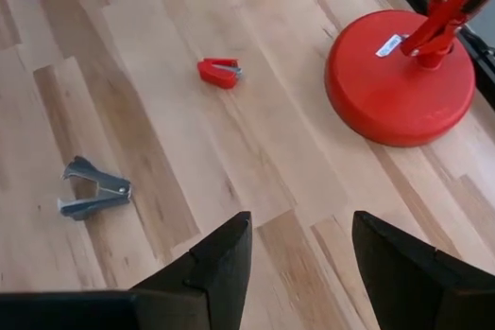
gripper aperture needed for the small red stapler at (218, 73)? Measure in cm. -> 2.8cm
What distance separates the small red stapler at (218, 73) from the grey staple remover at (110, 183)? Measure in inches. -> 5.7in
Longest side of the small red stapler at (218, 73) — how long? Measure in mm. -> 42mm
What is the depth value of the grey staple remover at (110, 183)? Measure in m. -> 0.266m
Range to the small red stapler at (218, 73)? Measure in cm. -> 30.4cm
